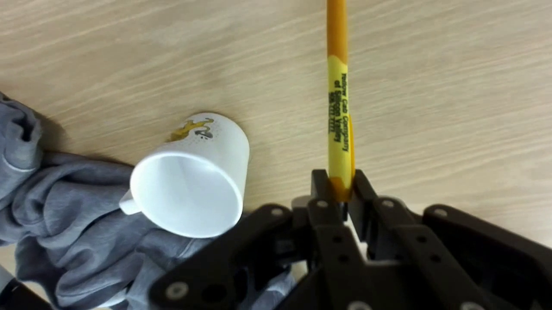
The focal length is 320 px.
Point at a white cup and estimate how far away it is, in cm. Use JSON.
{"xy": [186, 190], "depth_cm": 31.0}
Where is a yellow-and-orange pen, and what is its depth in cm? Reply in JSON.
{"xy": [340, 124], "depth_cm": 15.2}
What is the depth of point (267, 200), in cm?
36.9
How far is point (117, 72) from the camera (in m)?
0.296
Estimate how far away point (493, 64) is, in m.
0.257
